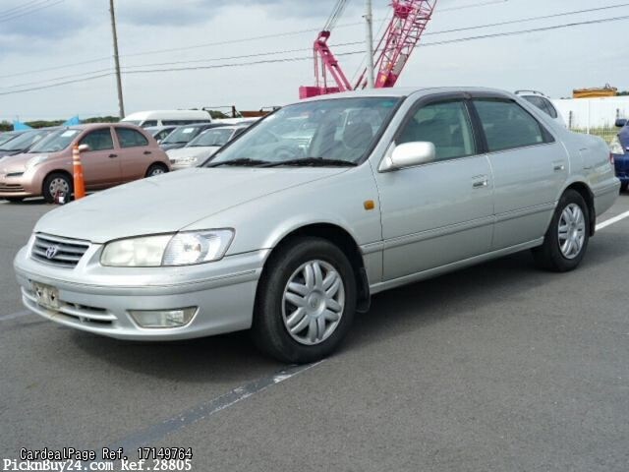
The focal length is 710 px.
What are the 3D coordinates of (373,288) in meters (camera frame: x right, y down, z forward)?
(0.37, 0.33, 4.39)

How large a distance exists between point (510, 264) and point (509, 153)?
1449 millimetres

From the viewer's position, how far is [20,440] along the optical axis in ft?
10.3

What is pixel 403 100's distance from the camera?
15.8ft

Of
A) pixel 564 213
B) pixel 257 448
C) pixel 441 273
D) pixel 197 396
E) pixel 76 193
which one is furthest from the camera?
pixel 76 193

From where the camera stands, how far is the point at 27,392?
369cm

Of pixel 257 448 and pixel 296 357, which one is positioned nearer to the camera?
pixel 257 448

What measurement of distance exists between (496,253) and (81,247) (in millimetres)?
3005

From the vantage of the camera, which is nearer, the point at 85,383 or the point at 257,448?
the point at 257,448

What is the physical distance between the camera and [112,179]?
13.9m

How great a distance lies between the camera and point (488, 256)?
520 cm

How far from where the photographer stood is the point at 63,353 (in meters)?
4.30

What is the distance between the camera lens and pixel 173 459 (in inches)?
115

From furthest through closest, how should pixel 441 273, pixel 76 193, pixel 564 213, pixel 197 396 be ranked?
pixel 76 193, pixel 564 213, pixel 441 273, pixel 197 396

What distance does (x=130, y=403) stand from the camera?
351 cm

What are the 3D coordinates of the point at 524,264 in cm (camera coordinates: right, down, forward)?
(190, 25, 638)

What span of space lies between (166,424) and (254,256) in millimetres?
950

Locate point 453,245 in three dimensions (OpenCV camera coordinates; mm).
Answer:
(947, 64, 4805)

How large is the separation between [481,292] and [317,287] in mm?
1954

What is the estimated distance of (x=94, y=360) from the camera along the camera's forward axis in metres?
4.14

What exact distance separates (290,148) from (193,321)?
5.47 feet

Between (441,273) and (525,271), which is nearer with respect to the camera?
(441,273)

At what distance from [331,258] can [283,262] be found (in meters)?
0.36
